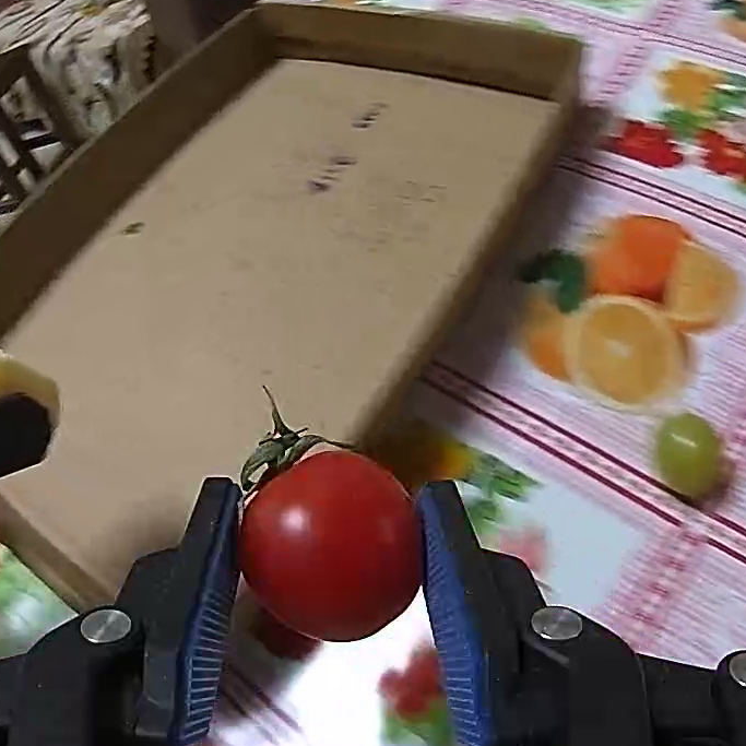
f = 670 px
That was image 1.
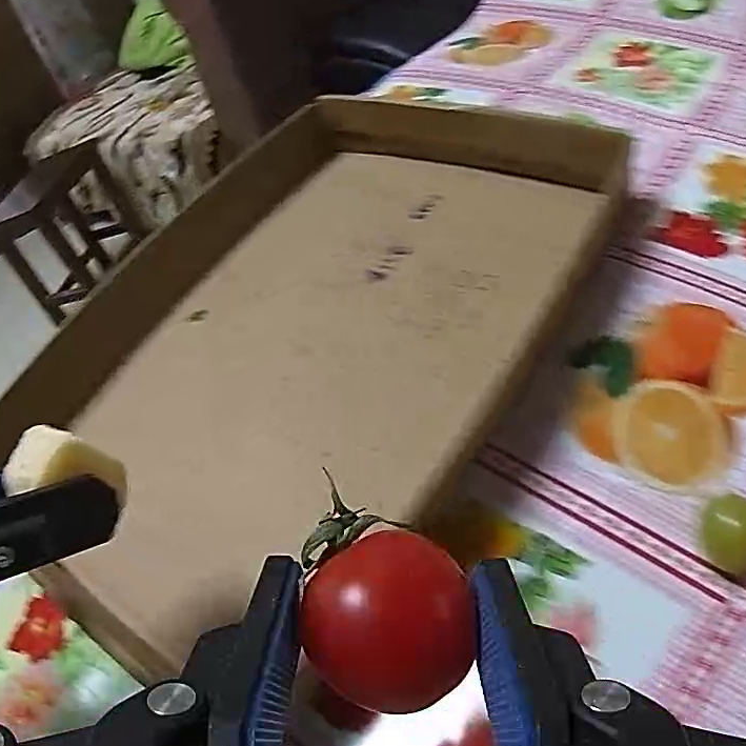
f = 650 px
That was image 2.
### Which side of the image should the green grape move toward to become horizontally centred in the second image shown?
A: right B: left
B: left

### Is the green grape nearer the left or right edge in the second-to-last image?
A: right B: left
A: right

